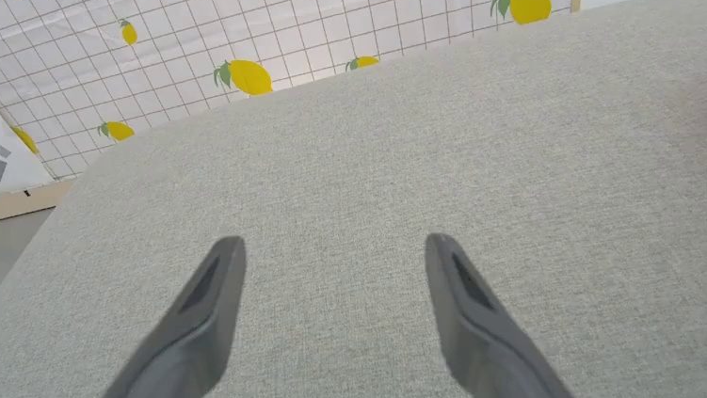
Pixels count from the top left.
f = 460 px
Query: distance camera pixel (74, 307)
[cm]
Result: roughly 28.9 cm
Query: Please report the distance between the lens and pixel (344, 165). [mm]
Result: roughly 331 mm
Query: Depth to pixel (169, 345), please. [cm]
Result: roughly 7.2 cm
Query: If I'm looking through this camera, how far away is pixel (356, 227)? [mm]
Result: roughly 278 mm
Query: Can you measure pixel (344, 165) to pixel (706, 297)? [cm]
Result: roughly 21.5 cm
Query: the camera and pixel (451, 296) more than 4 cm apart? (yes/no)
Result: yes
